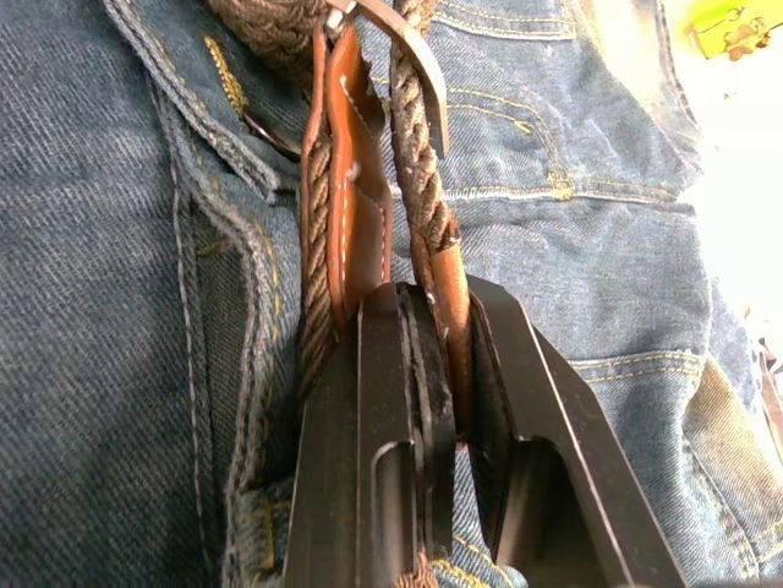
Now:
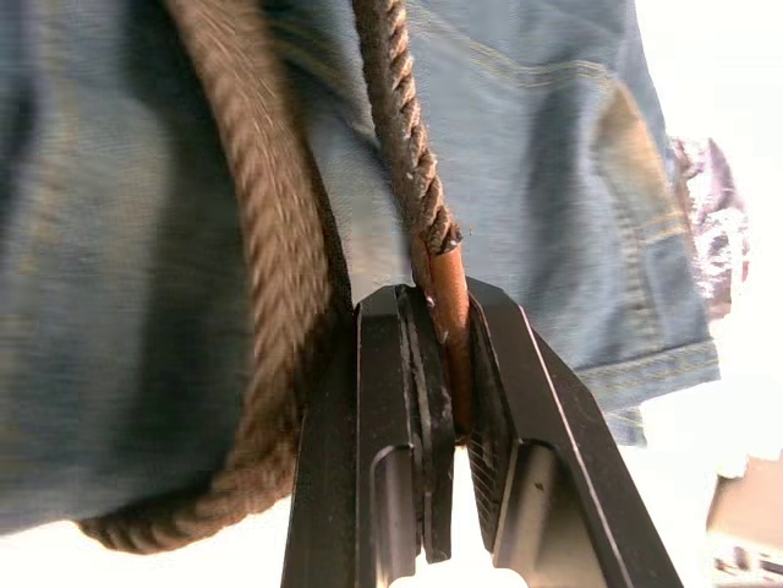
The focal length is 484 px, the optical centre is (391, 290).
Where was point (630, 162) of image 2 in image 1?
[725, 449]
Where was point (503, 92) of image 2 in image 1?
hidden
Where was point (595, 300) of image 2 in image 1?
out of view
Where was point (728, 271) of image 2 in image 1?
out of view
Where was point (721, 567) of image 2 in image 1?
out of view
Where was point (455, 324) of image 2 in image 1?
moved
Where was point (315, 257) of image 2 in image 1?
moved
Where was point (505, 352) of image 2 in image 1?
on the gripper
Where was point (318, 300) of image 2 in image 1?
moved
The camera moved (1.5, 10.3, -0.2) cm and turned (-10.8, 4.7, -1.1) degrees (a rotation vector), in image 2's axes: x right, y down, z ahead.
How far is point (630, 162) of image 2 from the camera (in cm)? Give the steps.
Match in image 1: (725, 449)
Lens distortion: small
Corrected for the turn = (725, 449) rotated by (10.8, -4.7, 1.1) degrees = (655, 353)
Parallax in y = 353 - 162 = 191 px
Pixels from centre = 353 - 290 = 63 px
Depth = (focal length * move down - pixels from centre * move ahead) / parallax = (484 * 10.3 - 63 * (-0.2)) / 191 = (4985.2 - (-12.6)) / 191 = 4997.8 / 191 = 26.2 cm
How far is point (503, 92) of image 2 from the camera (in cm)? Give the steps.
Match in image 1: hidden, so can't triangulate
Depth ≈ 22.5 cm
